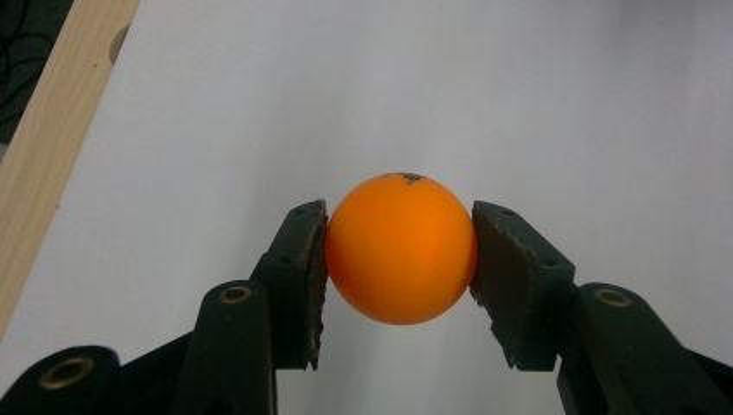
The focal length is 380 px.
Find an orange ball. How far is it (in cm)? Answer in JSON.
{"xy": [400, 236], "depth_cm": 7.7}
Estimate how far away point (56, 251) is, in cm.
27.6
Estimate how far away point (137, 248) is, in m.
0.264
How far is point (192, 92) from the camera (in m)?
0.286
